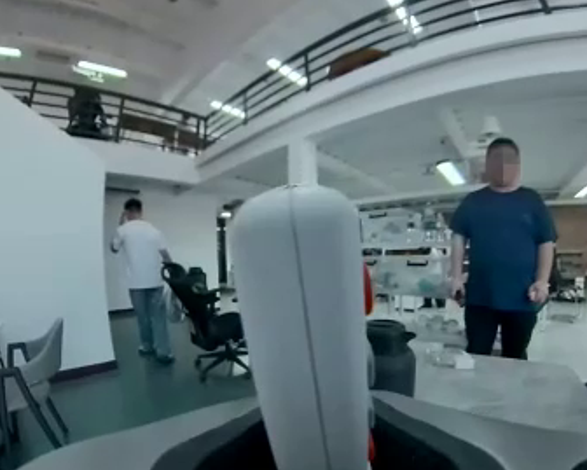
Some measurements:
The camera sees the spot at [348, 100] at a depth of 8 feet.
The camera sees the spot at [297, 20] at a depth of 14 feet.
The camera sees the spot at [383, 27] at a depth of 9 feet.
The camera sees the spot at [151, 135] at a depth of 15 feet.
The camera sees the spot at [446, 123] at a depth of 9 feet.
The camera sees the spot at [255, 144] at a depth of 12 feet.
The vector from the spot at [297, 20] to the spot at [446, 123] has a length of 12 feet.
Measured point to point, the spot at [421, 360] and the spot at [348, 100] are 8 feet apart.
